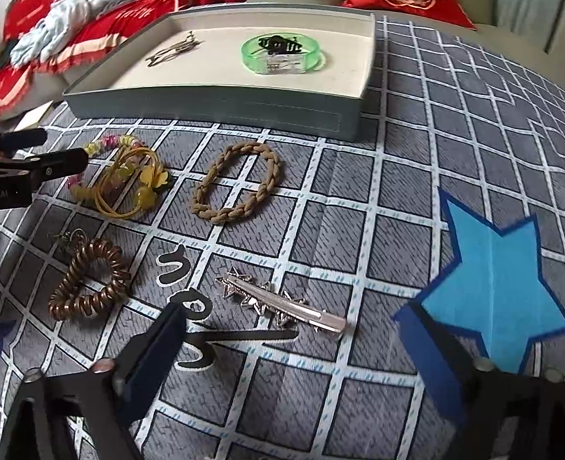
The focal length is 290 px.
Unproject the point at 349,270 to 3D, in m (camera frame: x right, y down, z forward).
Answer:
(0.032, 0.019, 0.135)

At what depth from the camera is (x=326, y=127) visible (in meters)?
0.173

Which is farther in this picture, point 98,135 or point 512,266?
point 98,135

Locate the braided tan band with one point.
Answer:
(238,183)

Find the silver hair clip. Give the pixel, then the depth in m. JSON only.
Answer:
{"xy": [284, 301], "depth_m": 0.128}

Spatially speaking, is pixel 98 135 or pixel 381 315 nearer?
pixel 381 315

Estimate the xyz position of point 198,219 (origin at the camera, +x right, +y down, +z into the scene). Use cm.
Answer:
(-4.8, -0.6, 15.6)

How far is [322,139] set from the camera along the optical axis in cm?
18.2

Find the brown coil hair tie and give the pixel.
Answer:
[90, 281]

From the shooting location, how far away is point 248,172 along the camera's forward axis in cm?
17.0

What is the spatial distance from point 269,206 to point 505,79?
34.7 cm

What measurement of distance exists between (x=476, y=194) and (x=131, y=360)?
0.200 metres

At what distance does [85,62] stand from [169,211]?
1.285 metres

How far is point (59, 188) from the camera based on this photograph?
18.1cm

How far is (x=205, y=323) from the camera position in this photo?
126 mm

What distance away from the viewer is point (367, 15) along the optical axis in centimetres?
24.8

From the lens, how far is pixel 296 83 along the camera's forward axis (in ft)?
0.704

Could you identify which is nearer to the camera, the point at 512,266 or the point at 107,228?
the point at 512,266

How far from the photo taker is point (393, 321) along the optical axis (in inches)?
4.78

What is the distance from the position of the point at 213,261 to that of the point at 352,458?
11.6 cm

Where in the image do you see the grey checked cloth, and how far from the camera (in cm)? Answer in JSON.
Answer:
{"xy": [392, 208], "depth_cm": 15.1}
